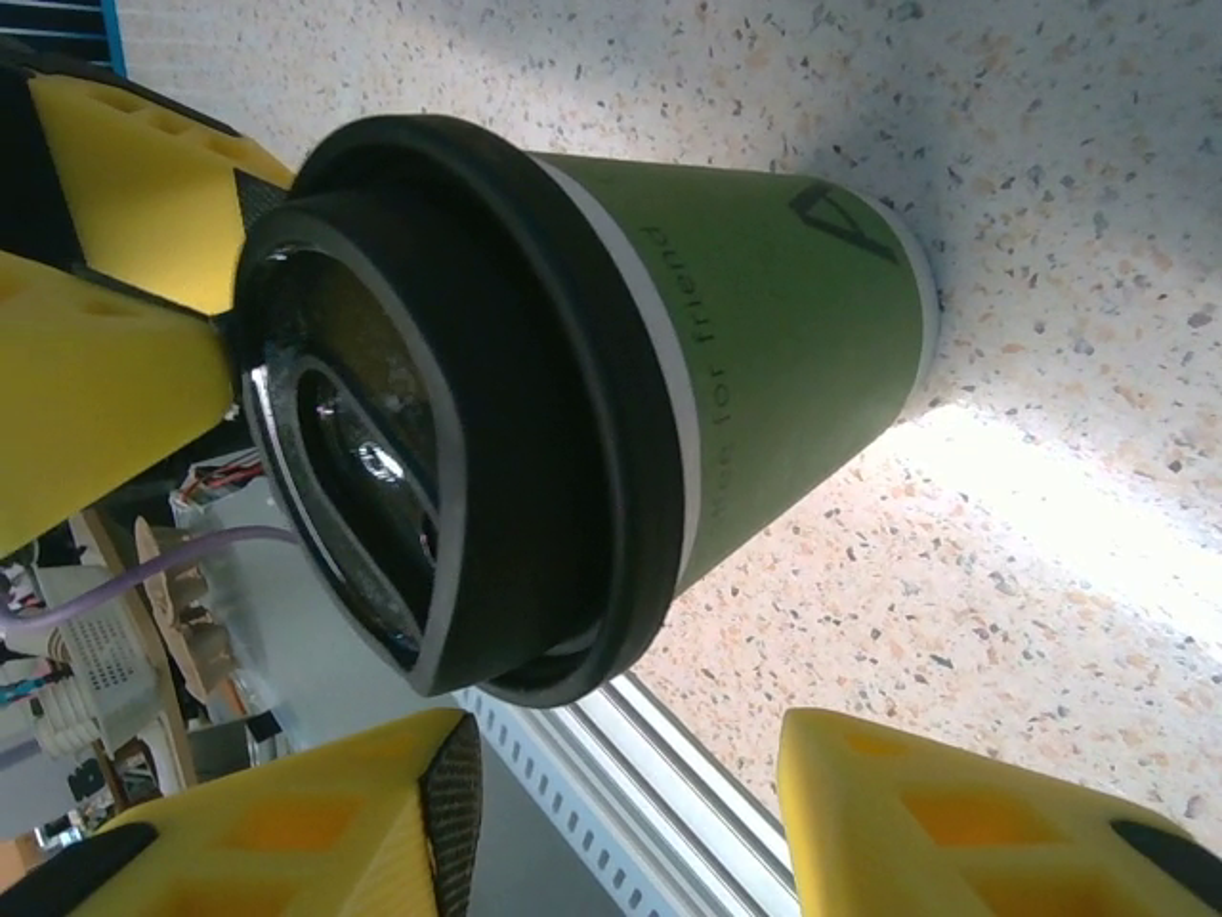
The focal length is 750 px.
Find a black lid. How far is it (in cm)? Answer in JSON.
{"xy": [455, 392], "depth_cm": 7.9}
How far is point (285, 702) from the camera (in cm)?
74.4
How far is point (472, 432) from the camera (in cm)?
7.9
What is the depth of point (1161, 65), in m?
0.12
